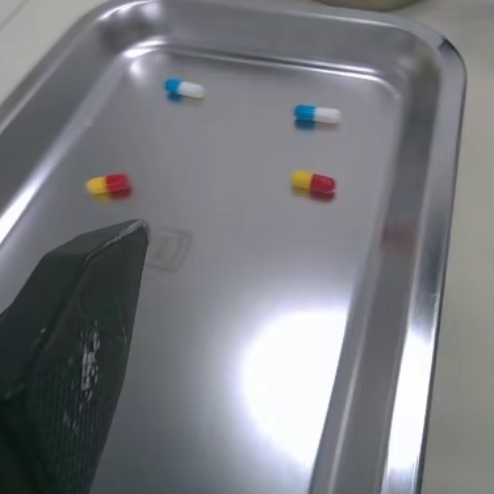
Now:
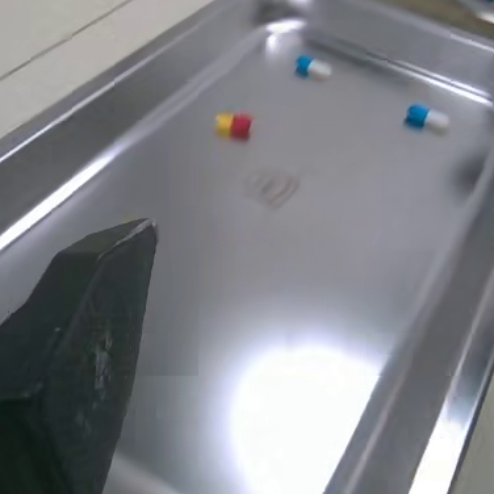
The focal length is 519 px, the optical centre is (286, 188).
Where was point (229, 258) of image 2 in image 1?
[135, 348]
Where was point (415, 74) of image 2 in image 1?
[293, 66]
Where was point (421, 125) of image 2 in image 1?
[311, 124]
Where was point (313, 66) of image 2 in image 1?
[183, 88]
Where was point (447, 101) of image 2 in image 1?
[333, 87]
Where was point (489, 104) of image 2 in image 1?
[376, 80]
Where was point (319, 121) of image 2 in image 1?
[203, 151]
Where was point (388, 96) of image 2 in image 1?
[270, 99]
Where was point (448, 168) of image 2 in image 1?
[348, 167]
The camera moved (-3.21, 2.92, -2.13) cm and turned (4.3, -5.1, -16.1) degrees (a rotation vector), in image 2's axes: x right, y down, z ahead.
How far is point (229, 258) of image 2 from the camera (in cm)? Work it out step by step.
Match in image 1: (135, 348)
Lens distortion: small
Without the rotation = (135, 348) rotated by (-4.3, 5.1, 16.1) degrees = (137, 344)
Parallax in x = 137 - 229 = -92 px
Pixels from centre = 137 - 286 = -149 px
Depth = (focal length * move right - pixels from centre * move ahead) / parallax = (519 * (-3.21) - (-149) * (-2.13)) / (-92) = (-1665.99 - 317.37) / (-92) = -1983.36 / (-92) = 21.6 cm
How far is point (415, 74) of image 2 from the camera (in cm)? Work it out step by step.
Match in image 1: (293, 66)
Lens distortion: small
Without the rotation = (293, 66) rotated by (-4.3, 5.1, 16.1) degrees = (366, 118)
Parallax in x = 366 - 415 = -49 px
Pixels from centre = 366 - 286 = 80 px
Depth = (focal length * move right - pixels from centre * move ahead) / parallax = (519 * (-3.21) - 80 * (-2.13)) / (-49) = (-1665.99 - (-170.4)) / (-49) = -1495.59 / (-49) = 30.5 cm
